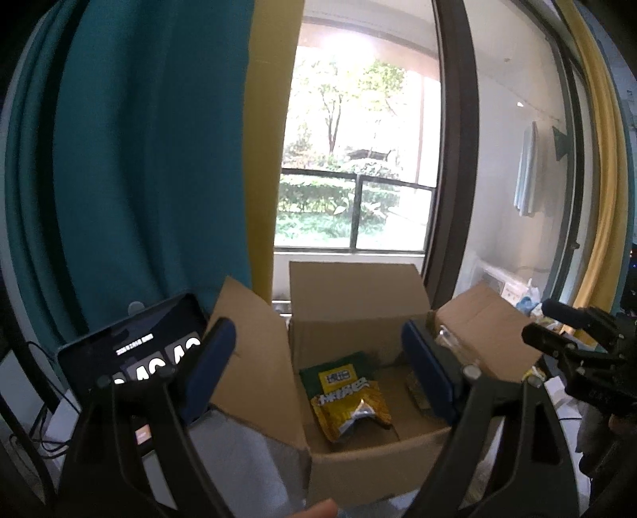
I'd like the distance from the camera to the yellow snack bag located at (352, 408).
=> Approx. 30.1 centimeters
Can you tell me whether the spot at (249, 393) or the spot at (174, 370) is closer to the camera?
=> The spot at (174, 370)
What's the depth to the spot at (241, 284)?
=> Approx. 32.5 centimeters
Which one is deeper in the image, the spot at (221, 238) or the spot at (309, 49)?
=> The spot at (309, 49)
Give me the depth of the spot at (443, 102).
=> Approx. 40.7 centimeters
